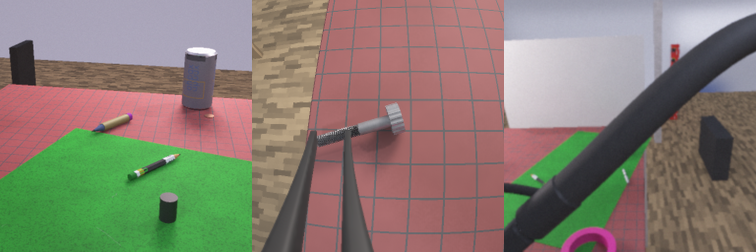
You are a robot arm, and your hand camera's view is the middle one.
The estimated distance from the bolt at <367, 126> to the point at <253, 83> is 134.5 cm.
The estimated distance from the point at <414, 43> to the point at <463, 80> is 5.9 cm.
The estimated distance from the point at <447, 140> to the point at <441, 131> is 0.9 cm.
The estimated distance from the point at <427, 167> to the point at <485, 10> is 18.3 cm.
The photo places the bolt at <367, 126> at a depth of 17.8 cm.
The photo places the point at <447, 140> at a depth of 18.6 cm.
